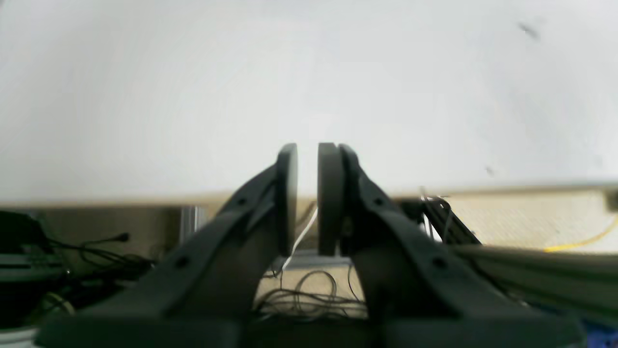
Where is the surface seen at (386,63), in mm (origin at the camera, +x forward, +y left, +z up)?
(160, -44, 70)

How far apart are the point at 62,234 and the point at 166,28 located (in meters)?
1.289

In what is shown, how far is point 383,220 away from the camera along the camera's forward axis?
76 millimetres

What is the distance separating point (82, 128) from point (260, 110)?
0.466ft

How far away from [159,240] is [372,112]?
1040 millimetres

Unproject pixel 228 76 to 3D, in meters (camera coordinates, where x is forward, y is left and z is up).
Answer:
(0.181, 0.059, 0.069)

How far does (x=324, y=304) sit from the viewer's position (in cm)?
84.4

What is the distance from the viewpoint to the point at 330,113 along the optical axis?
15.9cm

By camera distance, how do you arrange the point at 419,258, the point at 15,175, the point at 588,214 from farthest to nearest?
the point at 588,214 → the point at 15,175 → the point at 419,258

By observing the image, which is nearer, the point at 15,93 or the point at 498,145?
the point at 498,145

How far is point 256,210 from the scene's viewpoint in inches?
3.31

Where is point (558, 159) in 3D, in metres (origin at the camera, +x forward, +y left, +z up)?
(0.131, -0.123, 0.009)

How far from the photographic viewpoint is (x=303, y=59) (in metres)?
0.172

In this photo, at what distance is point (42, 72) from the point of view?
0.217 m

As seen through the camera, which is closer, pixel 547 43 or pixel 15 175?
pixel 547 43

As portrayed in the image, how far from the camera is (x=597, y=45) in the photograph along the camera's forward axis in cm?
13.9

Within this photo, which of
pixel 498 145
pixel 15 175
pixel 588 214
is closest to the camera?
pixel 498 145

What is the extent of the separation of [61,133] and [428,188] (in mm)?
265

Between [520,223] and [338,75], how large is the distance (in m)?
0.967

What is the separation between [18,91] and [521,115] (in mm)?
376

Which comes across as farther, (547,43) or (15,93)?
(15,93)

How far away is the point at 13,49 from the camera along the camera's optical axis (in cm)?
23.2

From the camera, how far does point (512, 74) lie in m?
0.144
